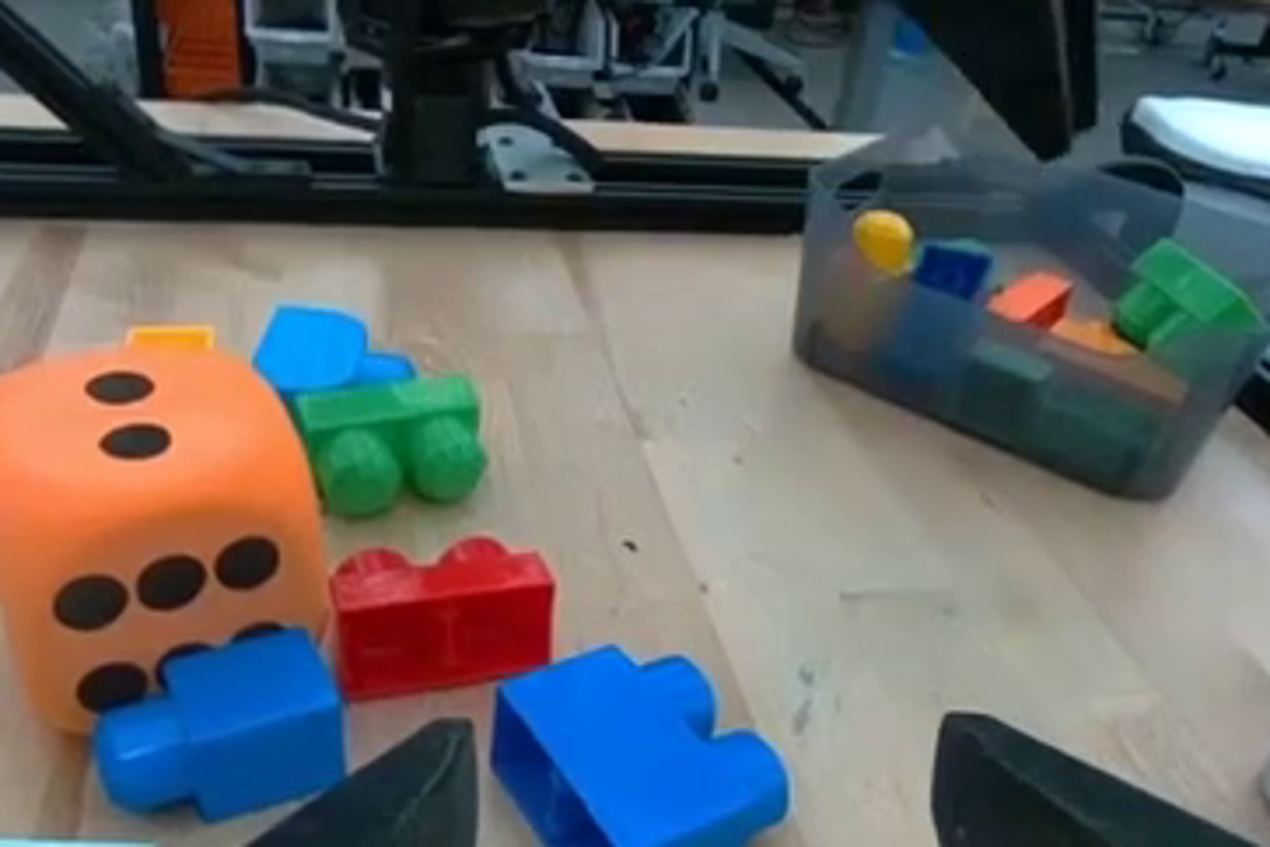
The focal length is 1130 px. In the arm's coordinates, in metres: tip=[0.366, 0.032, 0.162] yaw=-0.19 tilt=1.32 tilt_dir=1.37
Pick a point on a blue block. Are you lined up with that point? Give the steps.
Blue block: at (645, 799)
Where the gripper would land if lowered vertically: below the image
Gap right in the image ≈ 0.009 m
Gap up in the image ≈ 0.112 m
Image right, in the arm's axes = (cos(yaw), sin(yaw)) = (cos(-0.19), sin(-0.19)) = (0.982, -0.189)
Image up, in the arm's axes = (-sin(yaw), cos(yaw)) = (0.189, 0.982)
Move = gap right × image right + gap up × image up = 0.009 × (0.982, -0.189) + 0.112 × (0.189, 0.982) = (0.030, 0.108) m
Goal = tip + move = (0.366, 0.032) + (0.030, 0.108) = (0.396, 0.140) m
Distance to move = √(0.030² + 0.108²) = 0.112 m
Lined up (within 0.02 m)? 0.112 ≥ 0.02, so no
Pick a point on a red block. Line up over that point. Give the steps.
Red block: at (442, 624)
Where the gripper would land if lowered vertically: below the image
Gap right in the image ≈ -0.046 m
Gap up in the image ≈ 0.176 m
Image right, in the arm's axes = (cos(yaw), sin(yaw)) = (cos(-0.19), sin(-0.19)) = (0.982, -0.189)
Image up, in the arm's axes = (-sin(yaw), cos(yaw)) = (0.189, 0.982)
Move = gap right × image right + gap up × image up = -0.046 × (0.982, -0.189) + 0.176 × (0.189, 0.982) = (-0.012, 0.182) m
Goal = tip + move = (0.366, 0.032) + (-0.012, 0.182) = (0.354, 0.214) m
Distance to move = √((-0.012)² + 0.182²) = 0.182 m
Lined up to begin with (within 0.02 m)? 0.182 ≥ 0.02, so no
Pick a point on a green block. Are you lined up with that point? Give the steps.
Green block: at (390, 435)
Where the gripper would land if lowered vertically: below the image
Gap right in the image ≈ -0.075 m
Gap up in the image ≈ 0.270 m
Image right, in the arm's axes = (cos(yaw), sin(yaw)) = (cos(-0.19), sin(-0.19)) = (0.982, -0.189)
Image up, in the arm's axes = (-sin(yaw), cos(yaw)) = (0.189, 0.982)
Move = gap right × image right + gap up × image up = -0.075 × (0.982, -0.189) + 0.270 × (0.189, 0.982) = (-0.023, 0.279) m
Goal = tip + move = (0.366, 0.032) + (-0.023, 0.279) = (0.343, 0.311) m
Distance to move = √((-0.023)² + 0.279²) = 0.280 m
Lined up (within 0.02 m)? 0.280 ≥ 0.02, so no
